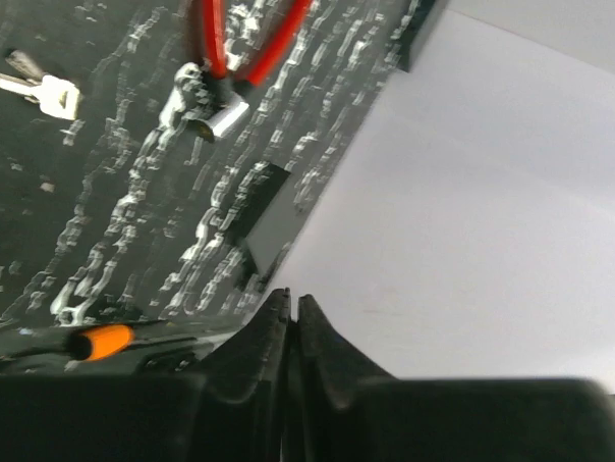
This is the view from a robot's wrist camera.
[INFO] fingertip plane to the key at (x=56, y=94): 5 inches.
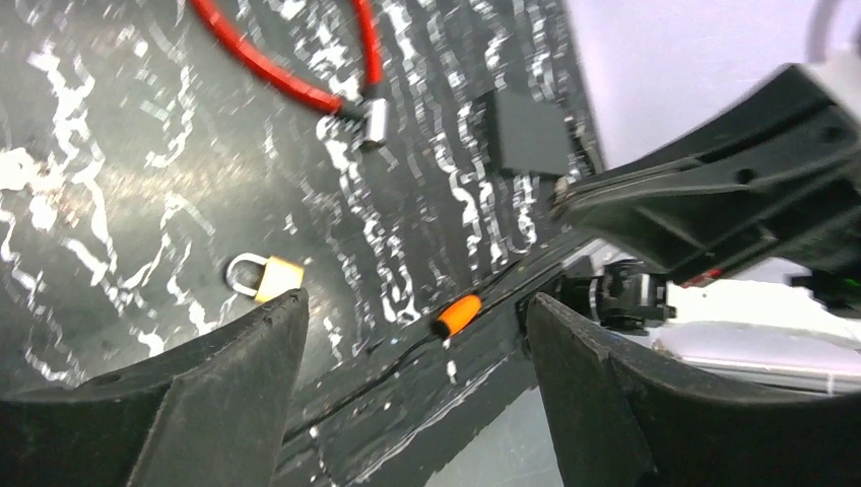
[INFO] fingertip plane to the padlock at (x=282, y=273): 5 inches.
